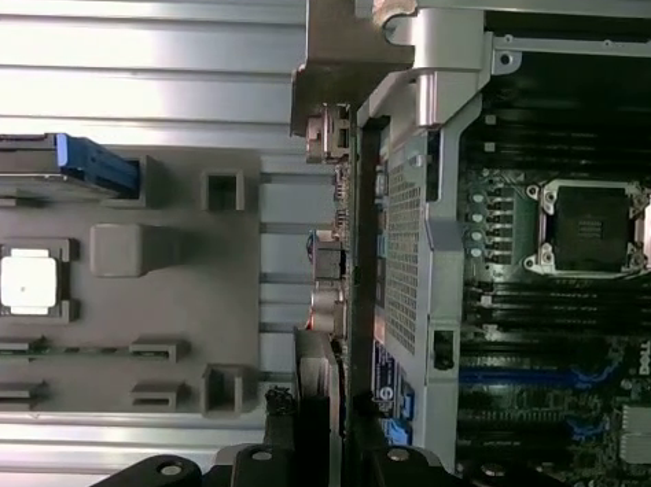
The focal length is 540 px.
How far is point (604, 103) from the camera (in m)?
0.39
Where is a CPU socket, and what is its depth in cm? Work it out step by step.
Location: (588, 218)
Edge pixels: (584, 276), (586, 181)
Span in the image = √((586 − 584)² + (276 − 181)²) = 95 px
Real span ≈ 7.3 cm
Distance = focal length × real span / span in the image = 540 × 7.3 / 95 = 41.5 cm
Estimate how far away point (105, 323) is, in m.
0.43
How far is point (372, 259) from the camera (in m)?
0.42
